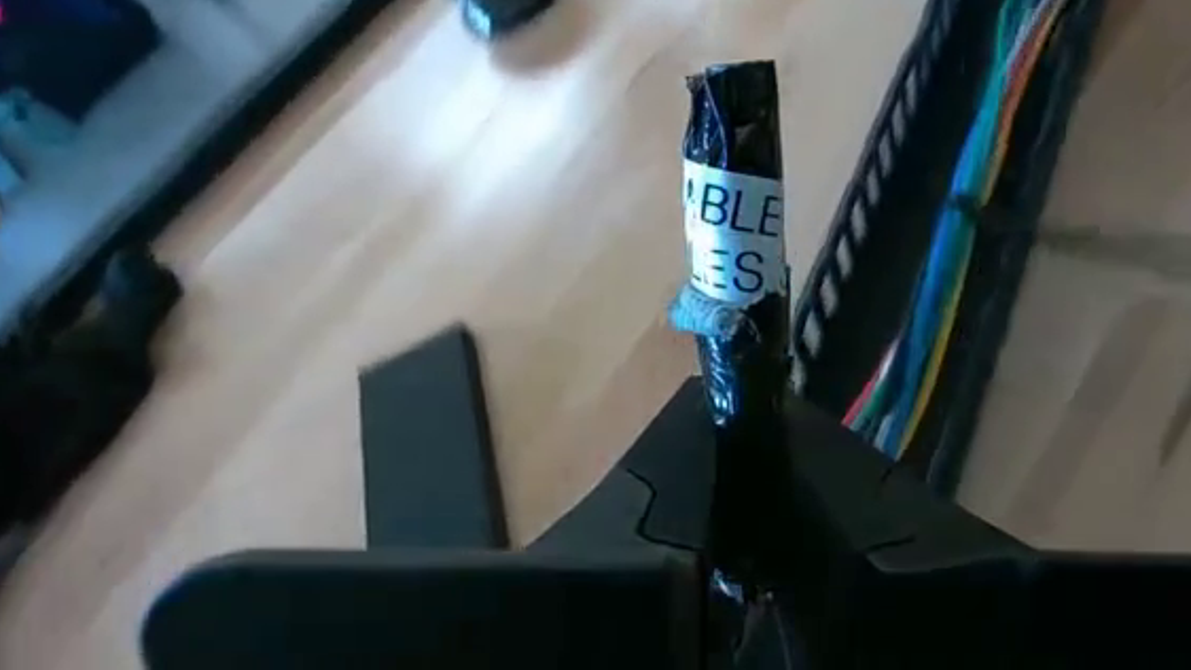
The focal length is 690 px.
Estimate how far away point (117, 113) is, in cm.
236.6
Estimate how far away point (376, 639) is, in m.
0.04
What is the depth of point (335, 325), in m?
0.32
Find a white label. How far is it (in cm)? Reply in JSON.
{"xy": [732, 202], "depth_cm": 7.9}
